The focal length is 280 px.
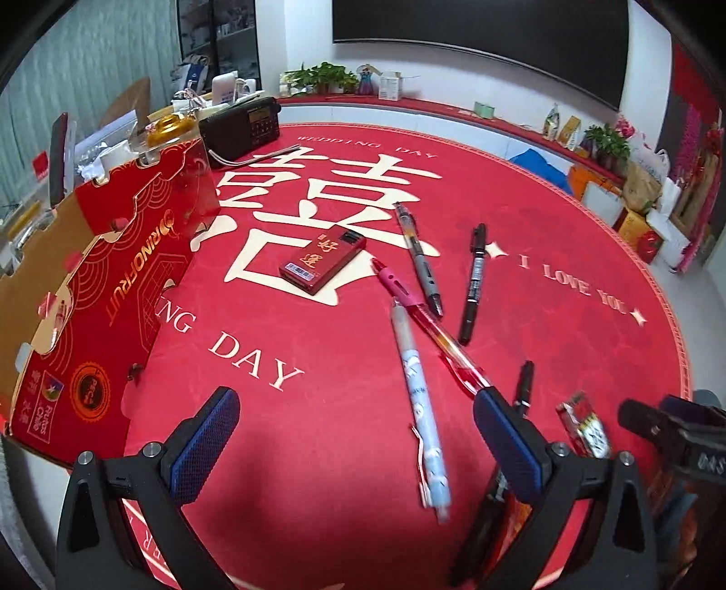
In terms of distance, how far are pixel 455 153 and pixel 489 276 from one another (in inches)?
12.11

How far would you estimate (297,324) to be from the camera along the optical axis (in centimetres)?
17.8

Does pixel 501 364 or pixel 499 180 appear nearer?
pixel 501 364

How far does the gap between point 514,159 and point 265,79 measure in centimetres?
172.6

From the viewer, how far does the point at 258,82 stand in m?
1.407

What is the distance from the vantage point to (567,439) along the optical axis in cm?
12.3

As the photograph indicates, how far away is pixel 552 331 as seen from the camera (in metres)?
0.173

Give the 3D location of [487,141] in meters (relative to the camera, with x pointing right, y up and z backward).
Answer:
(0.741, 0.950, -1.238)

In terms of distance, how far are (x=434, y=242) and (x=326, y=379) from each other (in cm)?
15.2

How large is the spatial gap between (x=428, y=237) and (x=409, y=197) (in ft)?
0.248

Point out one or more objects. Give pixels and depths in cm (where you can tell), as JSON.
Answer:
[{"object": "glossy packet", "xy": [585, 427]}, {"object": "black marker", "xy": [473, 282], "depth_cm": 19.3}, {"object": "grey pen", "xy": [418, 256], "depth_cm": 20.5}, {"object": "white pen", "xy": [419, 394], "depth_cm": 14.0}, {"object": "shorter black pen", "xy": [523, 384], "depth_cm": 14.3}, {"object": "pink pen", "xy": [432, 324], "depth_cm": 17.1}]

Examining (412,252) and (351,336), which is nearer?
(351,336)

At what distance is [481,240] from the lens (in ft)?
0.734

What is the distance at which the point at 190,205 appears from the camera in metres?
0.208

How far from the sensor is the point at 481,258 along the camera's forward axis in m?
0.208

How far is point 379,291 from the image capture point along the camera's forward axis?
19.6 centimetres

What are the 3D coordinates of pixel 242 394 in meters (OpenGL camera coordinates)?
(-0.066, -0.049, -0.148)

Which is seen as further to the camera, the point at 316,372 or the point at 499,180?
the point at 499,180
